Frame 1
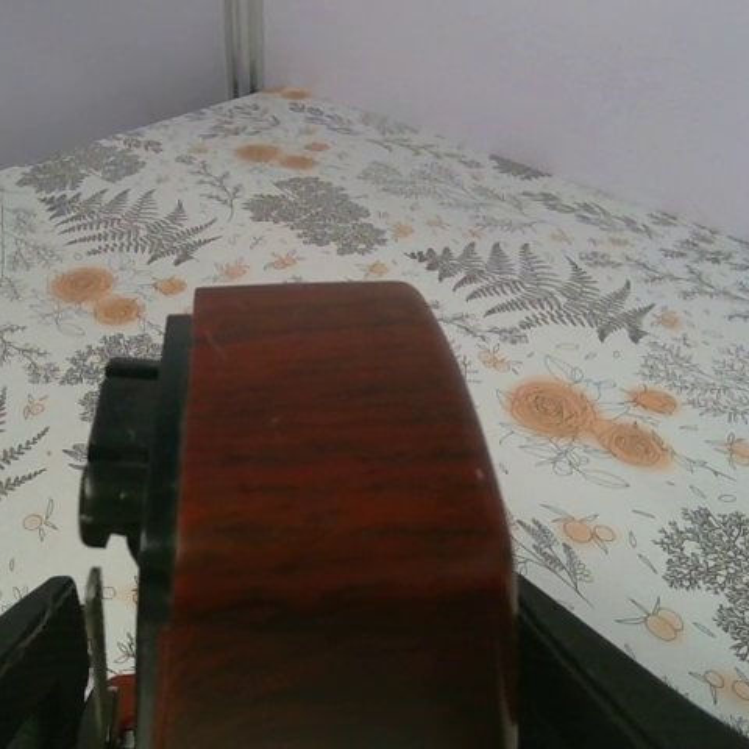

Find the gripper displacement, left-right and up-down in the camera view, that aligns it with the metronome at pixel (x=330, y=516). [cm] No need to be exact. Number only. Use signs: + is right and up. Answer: (0, 3)
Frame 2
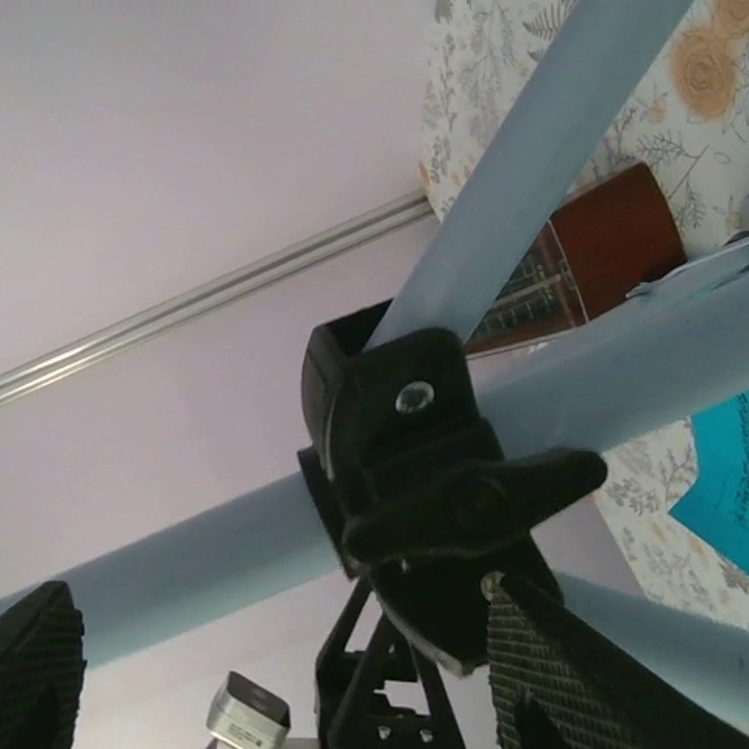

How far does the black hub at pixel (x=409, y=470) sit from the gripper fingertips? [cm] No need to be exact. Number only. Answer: 3
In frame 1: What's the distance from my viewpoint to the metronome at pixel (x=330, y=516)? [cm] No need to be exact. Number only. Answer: 7
